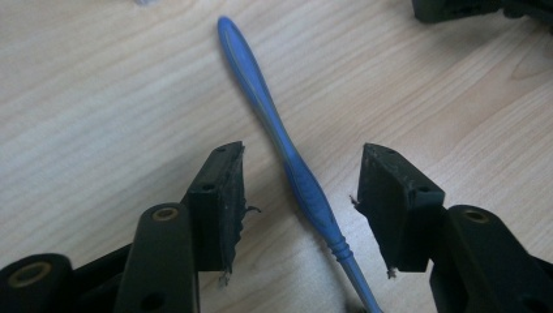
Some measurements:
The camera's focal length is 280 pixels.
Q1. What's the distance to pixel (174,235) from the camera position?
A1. 0.063 metres

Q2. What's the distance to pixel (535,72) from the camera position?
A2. 0.174 metres

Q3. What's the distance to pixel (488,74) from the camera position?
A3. 0.169 metres

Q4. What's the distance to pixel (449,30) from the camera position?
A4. 0.170 metres

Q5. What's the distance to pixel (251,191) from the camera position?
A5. 0.135 metres

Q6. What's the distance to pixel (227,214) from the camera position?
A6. 0.081 metres

